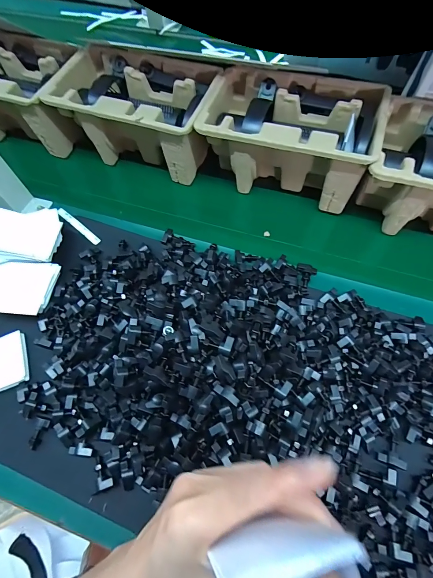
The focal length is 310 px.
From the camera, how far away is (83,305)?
0.353 m

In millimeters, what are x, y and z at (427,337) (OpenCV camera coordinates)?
(236, 54, 342)

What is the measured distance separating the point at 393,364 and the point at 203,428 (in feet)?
0.678

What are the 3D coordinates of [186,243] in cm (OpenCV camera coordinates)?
(-4.0, -6.2, 41.5)

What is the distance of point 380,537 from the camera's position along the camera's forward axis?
272mm

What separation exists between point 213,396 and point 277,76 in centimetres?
42.5

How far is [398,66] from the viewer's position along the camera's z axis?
1.733 feet

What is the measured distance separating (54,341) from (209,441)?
213mm

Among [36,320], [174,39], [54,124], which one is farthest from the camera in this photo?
[174,39]

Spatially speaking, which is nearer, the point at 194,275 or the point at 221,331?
the point at 221,331

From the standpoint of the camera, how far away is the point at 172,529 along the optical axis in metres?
0.155

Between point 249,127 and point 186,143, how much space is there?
0.086 m

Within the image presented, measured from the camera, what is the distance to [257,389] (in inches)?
11.49

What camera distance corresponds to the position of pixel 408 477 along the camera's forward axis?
29.6 centimetres

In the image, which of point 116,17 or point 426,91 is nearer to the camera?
point 426,91

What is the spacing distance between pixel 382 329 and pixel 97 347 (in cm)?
31.6

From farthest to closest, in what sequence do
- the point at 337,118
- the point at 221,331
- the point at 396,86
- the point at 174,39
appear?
the point at 174,39
the point at 396,86
the point at 337,118
the point at 221,331

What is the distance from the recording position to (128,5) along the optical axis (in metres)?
0.722

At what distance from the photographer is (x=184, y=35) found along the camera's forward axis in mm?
670

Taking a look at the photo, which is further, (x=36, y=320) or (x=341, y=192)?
(x=341, y=192)

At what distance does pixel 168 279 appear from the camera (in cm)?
34.0

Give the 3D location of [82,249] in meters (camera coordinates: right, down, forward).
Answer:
(-0.181, -0.054, 0.412)

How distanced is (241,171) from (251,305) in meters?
0.213
